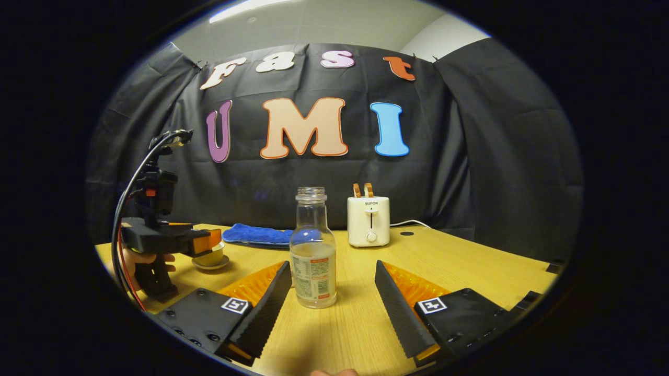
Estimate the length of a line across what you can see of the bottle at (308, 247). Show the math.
Actual size ≈ 6.0 cm
Opposite edges: (289, 248), (335, 247)
Apparent size = √((335 - 289)² + (248 - 247)²) = 46 px
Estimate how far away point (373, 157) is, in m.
0.721
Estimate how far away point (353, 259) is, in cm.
41.6
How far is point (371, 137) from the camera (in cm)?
71.6
